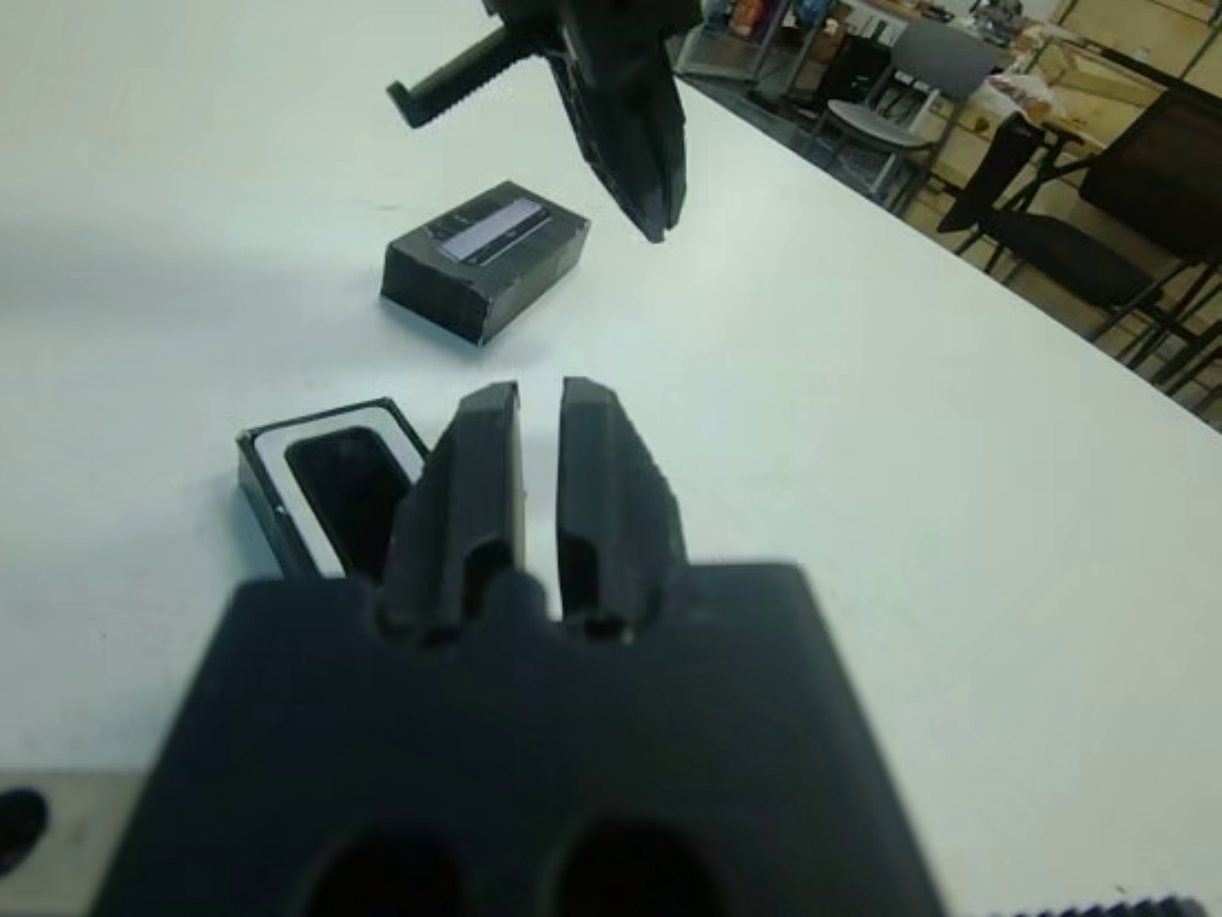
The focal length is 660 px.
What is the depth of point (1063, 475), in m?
0.348
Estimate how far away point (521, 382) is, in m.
0.279
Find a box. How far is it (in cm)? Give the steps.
Position in the image: (481, 262)
Opposite edges: (447, 213), (528, 307)
Size in pixels = √((528 − 447)² + (307 − 213)²) = 124 px
Actual size ≈ 5.8 cm
Distance = focal length × actual size / size in pixels = 660 × 5.8 / 124 = 30.9 cm
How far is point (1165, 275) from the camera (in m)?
2.221
